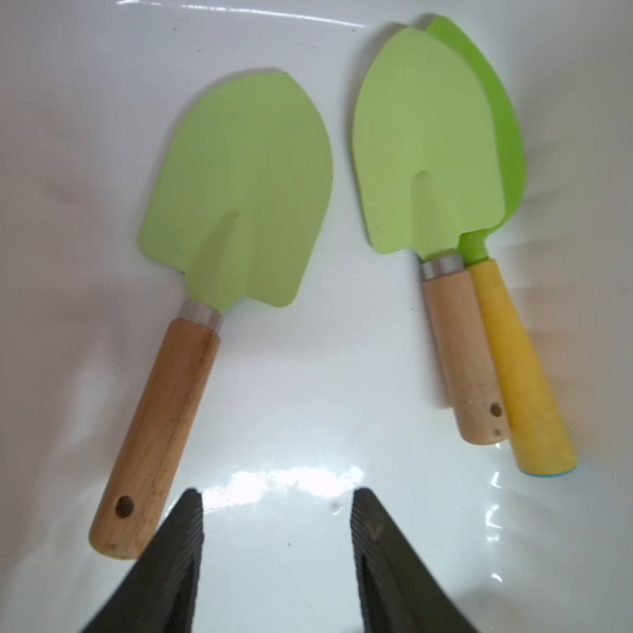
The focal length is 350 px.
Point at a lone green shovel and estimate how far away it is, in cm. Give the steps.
Position in the image: (200, 315)
Endpoints: (114, 557), (284, 73)
Apparent size = sqrt((284 - 114)^2 + (557 - 73)^2) = 513 px
True size: about 19.5 cm
Distance = focal length * true size / apparent size = 350 * 19.5 / 513 = 13.3 cm
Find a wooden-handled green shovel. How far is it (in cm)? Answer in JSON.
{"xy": [430, 164], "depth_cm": 17.6}
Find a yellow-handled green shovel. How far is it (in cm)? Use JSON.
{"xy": [530, 384], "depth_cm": 16.8}
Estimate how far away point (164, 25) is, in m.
0.148
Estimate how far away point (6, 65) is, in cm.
13.6
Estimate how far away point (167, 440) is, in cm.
12.6
